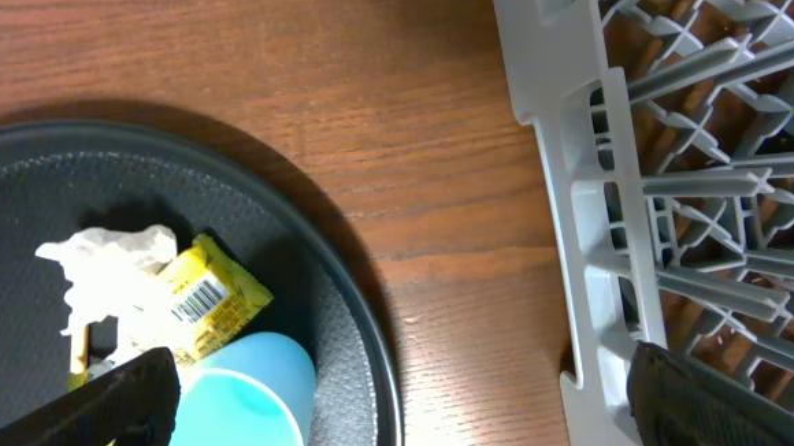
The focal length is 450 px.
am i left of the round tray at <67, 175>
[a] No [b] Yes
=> [a] No
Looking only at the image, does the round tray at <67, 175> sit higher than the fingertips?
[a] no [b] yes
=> [b] yes
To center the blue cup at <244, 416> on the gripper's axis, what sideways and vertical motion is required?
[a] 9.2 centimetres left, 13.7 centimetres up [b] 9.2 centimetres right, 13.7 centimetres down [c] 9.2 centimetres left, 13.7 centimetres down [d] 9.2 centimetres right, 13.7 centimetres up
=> [c] 9.2 centimetres left, 13.7 centimetres down
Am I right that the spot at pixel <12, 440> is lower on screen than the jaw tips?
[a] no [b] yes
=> [b] yes
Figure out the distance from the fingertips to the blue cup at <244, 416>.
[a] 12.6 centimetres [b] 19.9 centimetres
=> [b] 19.9 centimetres
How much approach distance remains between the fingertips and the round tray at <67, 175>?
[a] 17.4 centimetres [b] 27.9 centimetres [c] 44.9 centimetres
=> [a] 17.4 centimetres
